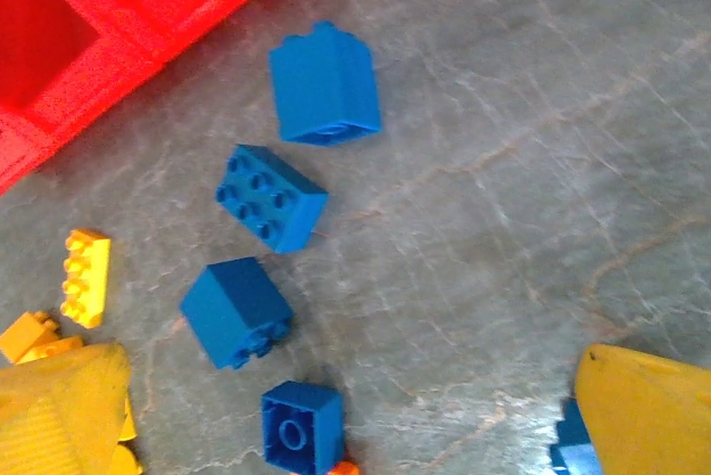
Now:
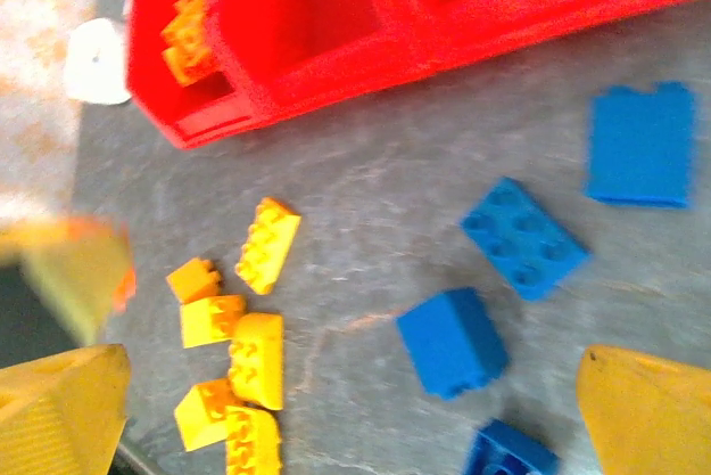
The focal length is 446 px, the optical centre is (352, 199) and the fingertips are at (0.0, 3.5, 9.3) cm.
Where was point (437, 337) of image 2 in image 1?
[210, 311]
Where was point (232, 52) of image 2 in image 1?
out of view
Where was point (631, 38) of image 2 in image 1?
out of view
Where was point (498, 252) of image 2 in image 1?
[244, 215]
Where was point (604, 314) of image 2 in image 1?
[348, 245]
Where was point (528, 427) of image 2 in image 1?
[319, 371]
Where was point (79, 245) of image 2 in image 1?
out of view
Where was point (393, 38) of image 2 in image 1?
[108, 39]
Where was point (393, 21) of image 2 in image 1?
[97, 23]
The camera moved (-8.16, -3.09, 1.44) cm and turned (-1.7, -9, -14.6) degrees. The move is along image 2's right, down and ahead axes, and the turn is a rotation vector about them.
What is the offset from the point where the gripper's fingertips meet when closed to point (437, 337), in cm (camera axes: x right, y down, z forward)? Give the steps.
Match in image 1: (210, 311)
Lens distortion: small
Without the rotation = (210, 311) rotated by (1.7, 9, 14.6) degrees = (263, 264)
Parallax in x = 263 - 437 = -174 px
Pixels from centre = 263 - 352 = -89 px
Depth = (focal length * move right - pixels from centre * move ahead) / parallax = (446 * (-8.16) - (-89) * 1.44) / (-174) = (-3639.36 - (-128.16)) / (-174) = -3511.2 / (-174) = 20.2 cm
Right of the camera = (x - centre x) * depth / focal length = (437 - 352) * 20.2 / 446 = 3.8 cm
Down from the camera = (y - centre y) * depth / focal length = (337 - 199) * 20.2 / 446 = 6.3 cm
From the fingertips = (right, down, depth) - fingertips = (3.8, 6.3, 20.2) - (0.0, 3.5, 9.3) = (3.8, 2.8, 10.9) cm
Would closing now pinch that exact spot? no
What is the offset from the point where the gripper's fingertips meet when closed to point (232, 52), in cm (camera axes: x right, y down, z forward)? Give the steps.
Match in image 1: out of view, so can't triangulate
Depth by eye ≈ 26.5 cm
Right of the camera = (x - centre x) * depth / focal length = (232 - 352) * 26.5 / 446 = -7.1 cm
Down from the camera = (y - centre y) * depth / focal length = (52 - 199) * 26.5 / 446 = -8.7 cm
From the fingertips = (right, down, depth) - fingertips = (-7.1, -8.7, 26.5) - (0.0, 3.5, 9.3) = (-7.1, -12.2, 17.2) cm
Would closing now pinch that exact spot? no
